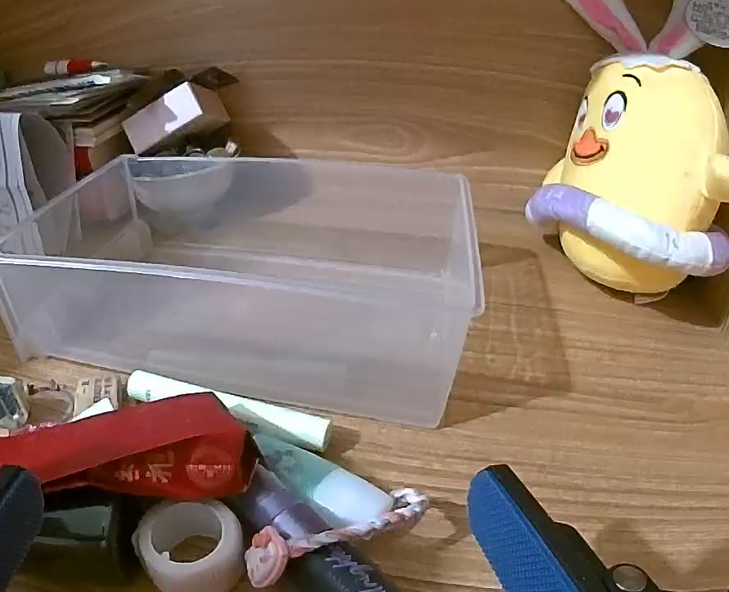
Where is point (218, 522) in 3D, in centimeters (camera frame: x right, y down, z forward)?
(-5.1, 8.2, 16.5)

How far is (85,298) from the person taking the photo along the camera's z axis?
0.229 metres

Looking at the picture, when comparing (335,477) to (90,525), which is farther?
(335,477)

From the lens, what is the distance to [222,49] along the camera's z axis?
41.9cm

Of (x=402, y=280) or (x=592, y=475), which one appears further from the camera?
(x=402, y=280)

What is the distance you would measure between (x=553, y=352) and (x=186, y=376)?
218 millimetres

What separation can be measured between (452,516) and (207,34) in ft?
1.434

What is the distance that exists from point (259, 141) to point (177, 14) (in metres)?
0.151

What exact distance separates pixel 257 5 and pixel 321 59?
0.254 feet

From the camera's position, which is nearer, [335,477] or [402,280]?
[335,477]

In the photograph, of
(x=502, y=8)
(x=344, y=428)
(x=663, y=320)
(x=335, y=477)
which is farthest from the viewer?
(x=502, y=8)

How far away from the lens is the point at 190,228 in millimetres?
379

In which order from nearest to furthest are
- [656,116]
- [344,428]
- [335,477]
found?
[335,477]
[344,428]
[656,116]

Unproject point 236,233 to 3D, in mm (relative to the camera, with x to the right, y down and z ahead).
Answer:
(-97, -49, 377)

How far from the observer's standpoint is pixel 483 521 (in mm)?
104

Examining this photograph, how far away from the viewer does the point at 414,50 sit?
406 millimetres

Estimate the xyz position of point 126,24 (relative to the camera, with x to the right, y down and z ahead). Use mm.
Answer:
(-218, -276, 406)

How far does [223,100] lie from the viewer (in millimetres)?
445

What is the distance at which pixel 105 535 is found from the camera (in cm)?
13.9

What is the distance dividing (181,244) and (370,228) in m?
0.153

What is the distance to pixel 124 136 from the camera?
0.404 metres

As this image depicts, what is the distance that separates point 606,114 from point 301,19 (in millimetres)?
266

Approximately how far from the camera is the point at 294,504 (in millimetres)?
173
